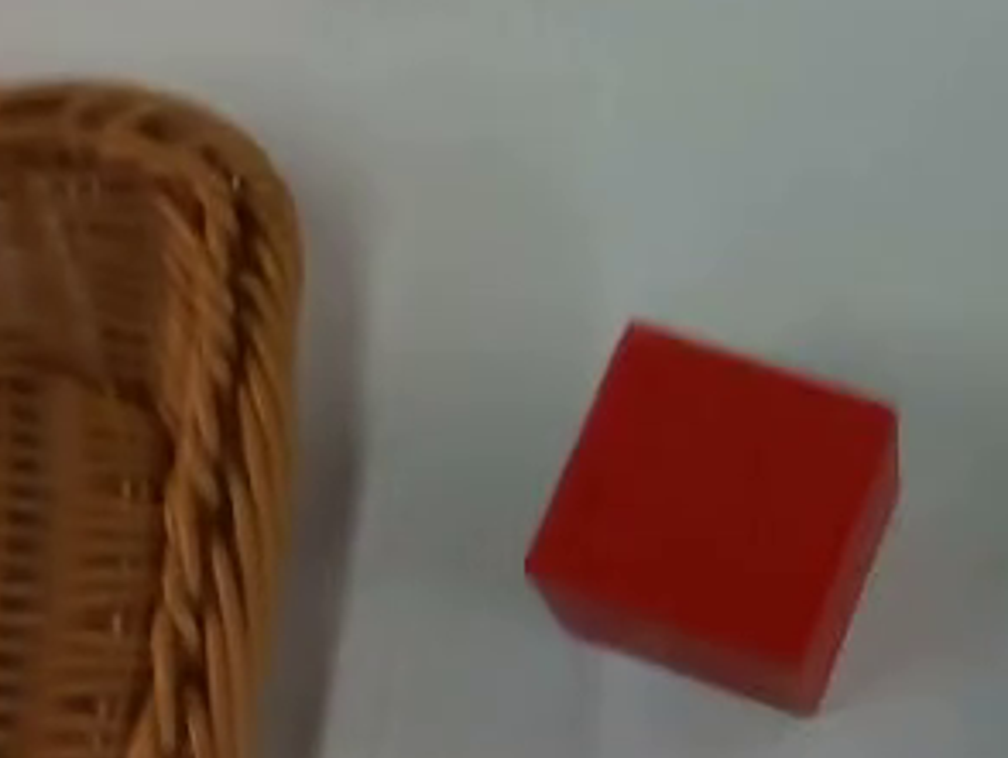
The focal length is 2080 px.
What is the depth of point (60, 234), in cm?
37.6
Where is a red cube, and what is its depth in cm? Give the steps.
Position in the image: (725, 488)
Opposite edges: (665, 663), (767, 368)
Span in the image = √((767 - 665)² + (663 - 368)²) = 312 px
True span ≈ 5.5 cm
Depth = focal length · true span / span in the image = 2080 · 5.5 / 312 = 36.7 cm
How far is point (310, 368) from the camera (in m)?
0.408
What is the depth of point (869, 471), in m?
0.345
